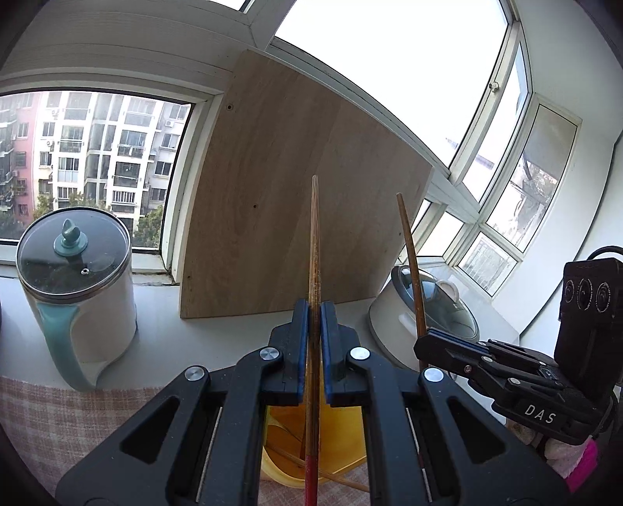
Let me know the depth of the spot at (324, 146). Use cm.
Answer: The depth is 34.9 cm.
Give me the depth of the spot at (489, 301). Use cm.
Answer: That's 125.2 cm.
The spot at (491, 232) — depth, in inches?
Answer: The depth is 50.7 in.
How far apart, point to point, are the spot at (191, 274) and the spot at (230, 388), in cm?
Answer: About 30.3 cm.
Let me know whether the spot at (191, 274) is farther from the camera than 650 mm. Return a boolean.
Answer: false
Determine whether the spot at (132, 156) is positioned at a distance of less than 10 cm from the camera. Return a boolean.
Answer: false
